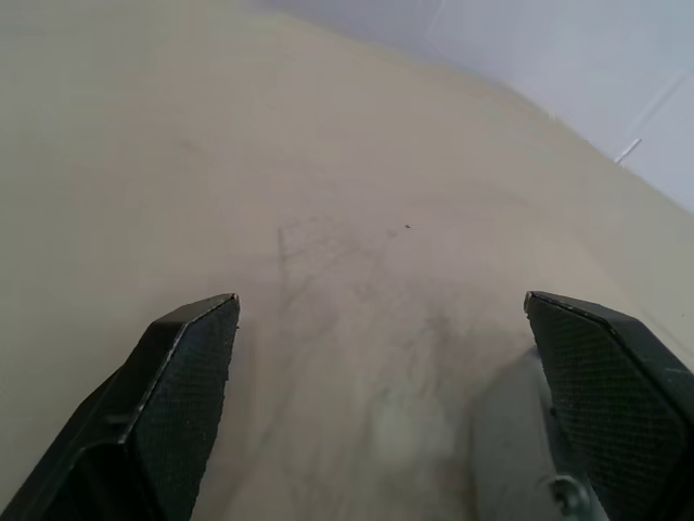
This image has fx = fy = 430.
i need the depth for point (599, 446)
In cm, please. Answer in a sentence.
Point (599, 446) lies at roughly 7.3 centimeters from the camera.
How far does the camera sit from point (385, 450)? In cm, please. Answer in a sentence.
The camera sees point (385, 450) at a depth of 10.4 centimeters.
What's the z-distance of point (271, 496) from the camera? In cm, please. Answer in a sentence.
From the viewpoint of this photo, point (271, 496) is 8.7 centimeters away.
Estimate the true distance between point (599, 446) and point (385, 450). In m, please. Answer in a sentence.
A straight line from point (599, 446) to point (385, 450) would be 0.048 meters long.
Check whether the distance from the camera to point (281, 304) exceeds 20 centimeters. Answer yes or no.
No
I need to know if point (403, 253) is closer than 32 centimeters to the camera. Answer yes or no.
Yes
